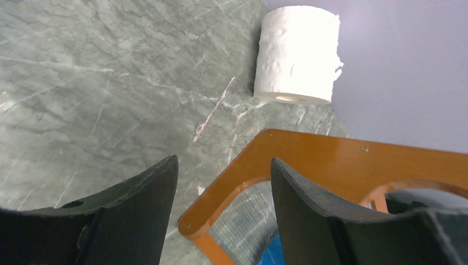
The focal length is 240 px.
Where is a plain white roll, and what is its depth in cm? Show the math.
Position in the image: (299, 63)
Edge pixels: (259, 50), (339, 59)
Size in the image = sqrt((339 - 259)^2 + (59 - 50)^2) = 81 px
Actual size ≈ 9.8 cm
Distance = focal length * actual size / size in the image = 240 * 9.8 / 81 = 29.0 cm
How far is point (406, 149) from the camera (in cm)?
22.1
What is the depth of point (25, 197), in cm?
19.8
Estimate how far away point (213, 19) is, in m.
0.293
